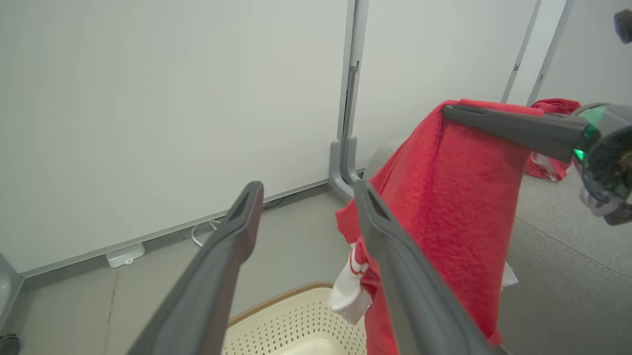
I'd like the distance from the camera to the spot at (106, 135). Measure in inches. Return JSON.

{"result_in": 20.5}

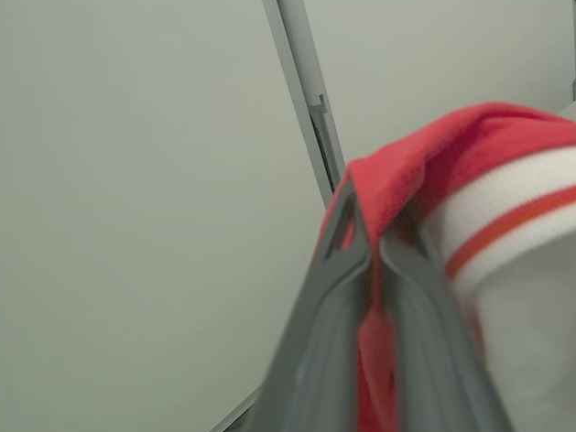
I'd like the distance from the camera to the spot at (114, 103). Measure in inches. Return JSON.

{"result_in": 23.4}

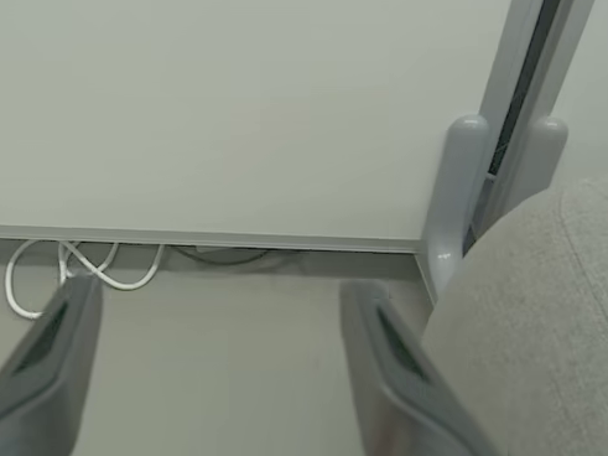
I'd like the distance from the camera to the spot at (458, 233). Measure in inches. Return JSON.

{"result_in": 28.7}

